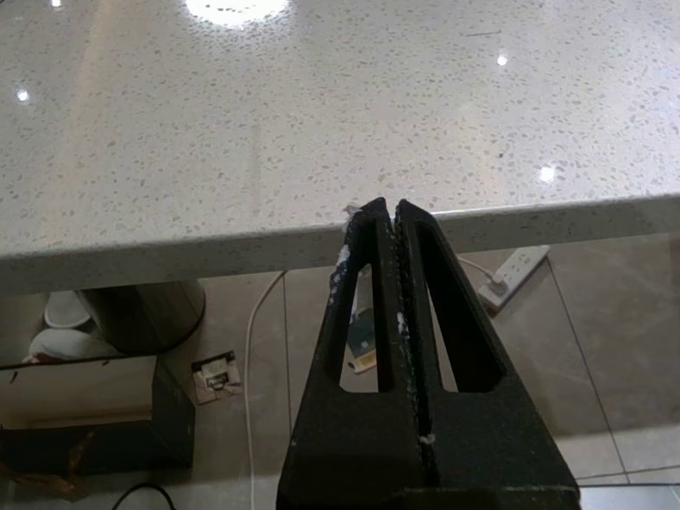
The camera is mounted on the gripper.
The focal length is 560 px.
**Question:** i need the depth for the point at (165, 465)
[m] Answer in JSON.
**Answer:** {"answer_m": 1.027}

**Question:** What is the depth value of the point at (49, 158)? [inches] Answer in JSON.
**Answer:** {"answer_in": 12.7}

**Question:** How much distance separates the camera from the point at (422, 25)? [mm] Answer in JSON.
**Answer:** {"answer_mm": 389}

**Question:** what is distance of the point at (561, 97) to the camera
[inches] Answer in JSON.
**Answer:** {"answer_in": 13.6}

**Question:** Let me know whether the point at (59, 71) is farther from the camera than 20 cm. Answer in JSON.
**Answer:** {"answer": true}

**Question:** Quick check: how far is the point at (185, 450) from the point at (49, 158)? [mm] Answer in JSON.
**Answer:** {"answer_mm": 824}

